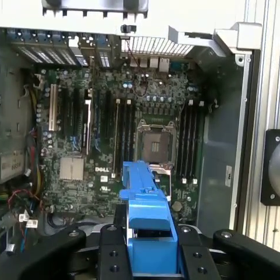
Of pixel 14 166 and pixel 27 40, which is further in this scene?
pixel 14 166

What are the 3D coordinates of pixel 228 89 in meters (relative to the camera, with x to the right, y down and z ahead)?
(0.137, -0.079, 0.372)

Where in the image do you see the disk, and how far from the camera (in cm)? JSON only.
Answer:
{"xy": [143, 195], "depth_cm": 12.9}

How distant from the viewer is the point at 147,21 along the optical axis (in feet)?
1.484

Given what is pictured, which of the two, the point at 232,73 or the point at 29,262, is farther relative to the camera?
the point at 232,73

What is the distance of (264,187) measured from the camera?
503 mm

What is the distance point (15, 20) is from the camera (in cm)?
27.2

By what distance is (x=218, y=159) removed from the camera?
1.291 ft

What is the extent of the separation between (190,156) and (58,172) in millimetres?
258

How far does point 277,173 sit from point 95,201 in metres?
0.368

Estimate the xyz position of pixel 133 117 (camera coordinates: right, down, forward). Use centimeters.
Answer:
(-1.2, -4.3, 44.3)

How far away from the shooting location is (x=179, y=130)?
0.454 meters

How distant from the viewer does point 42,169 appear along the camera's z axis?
0.436 metres

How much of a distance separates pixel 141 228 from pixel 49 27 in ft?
0.885

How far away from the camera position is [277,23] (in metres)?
0.478

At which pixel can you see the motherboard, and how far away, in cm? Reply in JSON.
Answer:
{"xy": [112, 134], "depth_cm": 44.2}

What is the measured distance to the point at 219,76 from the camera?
0.400m

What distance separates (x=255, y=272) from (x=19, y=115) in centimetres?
38.3

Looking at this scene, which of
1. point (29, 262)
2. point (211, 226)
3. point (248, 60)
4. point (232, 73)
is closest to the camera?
point (29, 262)
